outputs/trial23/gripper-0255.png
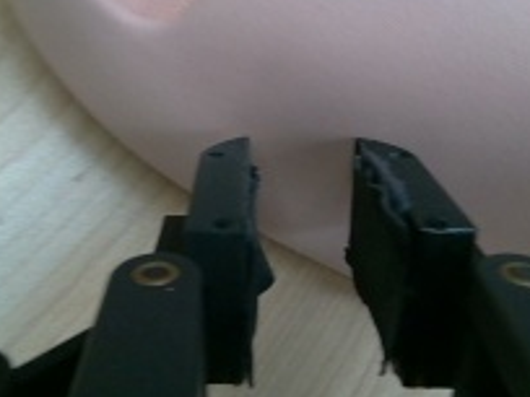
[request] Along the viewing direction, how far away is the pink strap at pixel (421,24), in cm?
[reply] ~8.7 centimeters
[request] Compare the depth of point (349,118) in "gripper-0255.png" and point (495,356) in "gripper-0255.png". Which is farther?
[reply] Point (349,118) in "gripper-0255.png"
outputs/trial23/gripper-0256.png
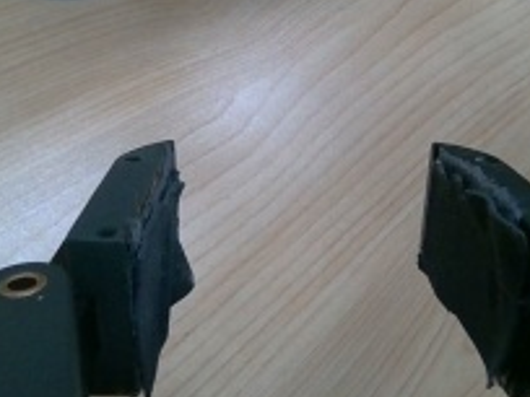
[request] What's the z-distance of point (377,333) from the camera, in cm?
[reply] ~20.3 centimeters
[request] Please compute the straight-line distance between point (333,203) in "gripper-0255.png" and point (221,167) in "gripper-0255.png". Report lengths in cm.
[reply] ~2.8 centimeters
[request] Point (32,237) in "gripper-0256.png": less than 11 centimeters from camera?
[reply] No
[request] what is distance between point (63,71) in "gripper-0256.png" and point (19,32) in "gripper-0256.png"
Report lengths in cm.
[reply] ~2.1 centimeters
